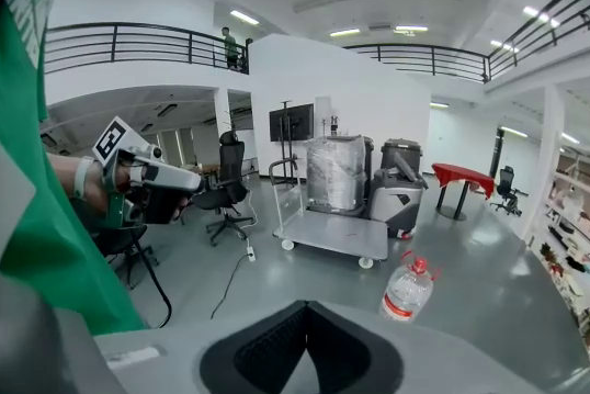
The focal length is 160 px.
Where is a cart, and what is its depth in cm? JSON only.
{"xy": [361, 238], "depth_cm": 152.3}
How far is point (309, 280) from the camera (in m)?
1.340
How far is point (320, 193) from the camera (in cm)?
204.0
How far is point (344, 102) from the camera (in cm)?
279.6
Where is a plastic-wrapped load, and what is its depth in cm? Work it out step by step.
Position in the image: (336, 176)
Edges: (334, 136), (336, 211)
Span in the image = sqrt((336 - 334)^2 + (211 - 136)^2) = 75 px
Actual span: about 87.2 cm
Distance from the camera = focal length * actual span / span in the image = 160 * 87.2 / 75 = 186.0 cm
